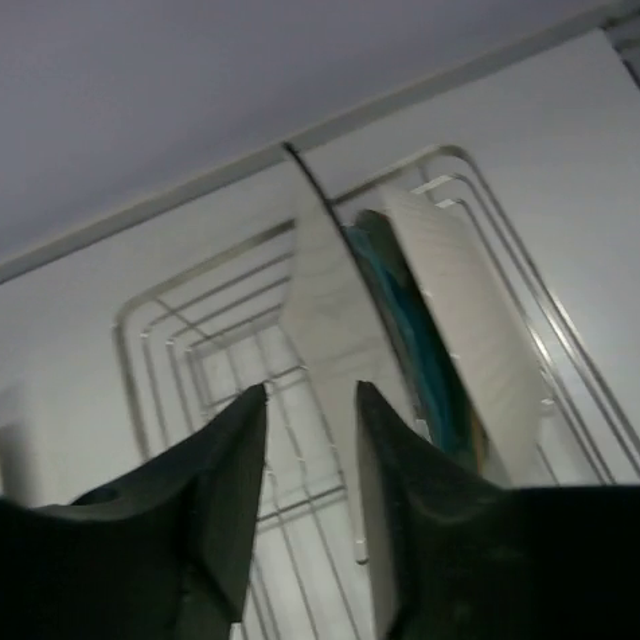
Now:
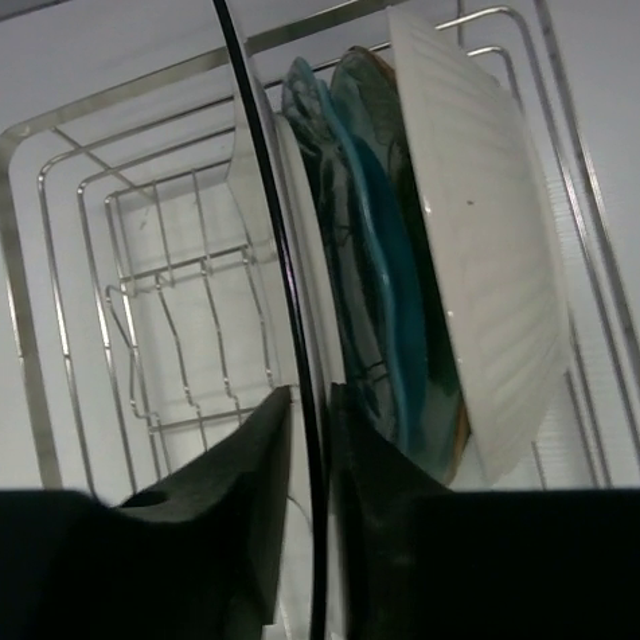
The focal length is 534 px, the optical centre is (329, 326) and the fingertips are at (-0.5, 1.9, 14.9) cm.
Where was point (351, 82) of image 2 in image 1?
[362, 233]
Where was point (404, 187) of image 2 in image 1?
[409, 288]
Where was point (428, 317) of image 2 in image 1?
[441, 366]
